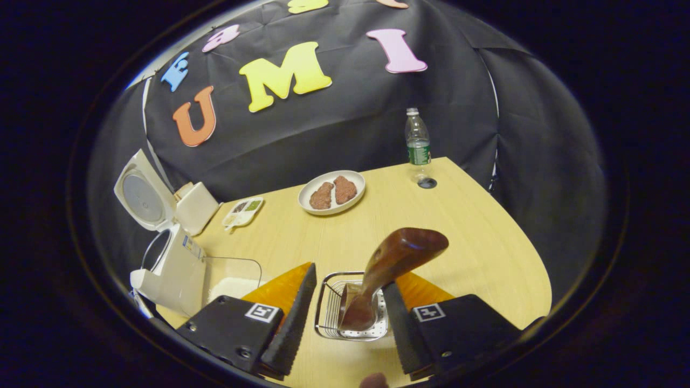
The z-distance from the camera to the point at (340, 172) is 57.2 centimeters.
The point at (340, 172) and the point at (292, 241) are 30.1 centimeters apart.
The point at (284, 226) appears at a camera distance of 44.6 centimeters.
